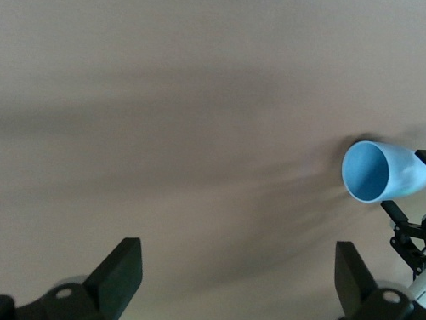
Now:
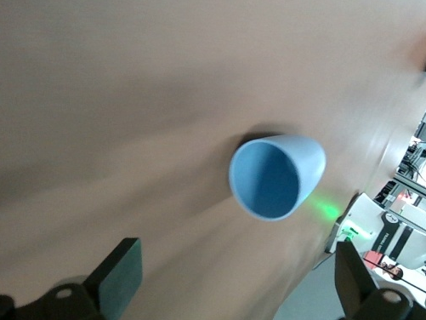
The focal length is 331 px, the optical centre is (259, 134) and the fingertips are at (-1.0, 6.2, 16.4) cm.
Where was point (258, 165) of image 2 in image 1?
[368, 163]
